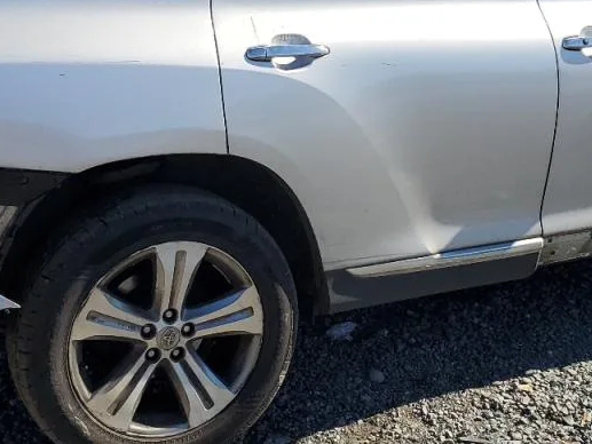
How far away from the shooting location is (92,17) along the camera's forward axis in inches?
117

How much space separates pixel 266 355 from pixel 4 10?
1272 millimetres

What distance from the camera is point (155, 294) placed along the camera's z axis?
3.14 meters

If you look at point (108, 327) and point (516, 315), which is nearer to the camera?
point (108, 327)

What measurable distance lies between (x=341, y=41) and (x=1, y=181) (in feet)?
3.49

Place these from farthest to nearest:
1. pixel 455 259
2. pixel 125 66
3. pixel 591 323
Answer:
pixel 591 323
pixel 455 259
pixel 125 66

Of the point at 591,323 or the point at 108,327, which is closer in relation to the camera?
the point at 108,327

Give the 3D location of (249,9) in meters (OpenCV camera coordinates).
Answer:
(-0.14, -0.63, 3.15)

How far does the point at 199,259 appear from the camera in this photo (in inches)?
124

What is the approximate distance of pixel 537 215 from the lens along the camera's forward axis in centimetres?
369

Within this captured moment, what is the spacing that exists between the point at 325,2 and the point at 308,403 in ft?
4.52

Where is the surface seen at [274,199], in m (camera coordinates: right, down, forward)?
(-0.07, -0.07, 3.34)

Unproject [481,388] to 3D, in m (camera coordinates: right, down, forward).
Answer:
(0.65, 0.58, 3.84)

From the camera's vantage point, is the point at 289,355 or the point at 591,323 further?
the point at 591,323

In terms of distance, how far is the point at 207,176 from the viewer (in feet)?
10.7

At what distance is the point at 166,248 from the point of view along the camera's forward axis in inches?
122

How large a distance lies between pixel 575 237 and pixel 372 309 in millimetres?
1021

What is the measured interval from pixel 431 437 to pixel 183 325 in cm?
92

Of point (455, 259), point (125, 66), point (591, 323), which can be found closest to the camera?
point (125, 66)

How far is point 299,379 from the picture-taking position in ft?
12.8

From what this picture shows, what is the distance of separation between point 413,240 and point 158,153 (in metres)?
0.94

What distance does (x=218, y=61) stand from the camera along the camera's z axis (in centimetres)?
305

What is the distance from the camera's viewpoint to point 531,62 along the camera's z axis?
3.49 metres
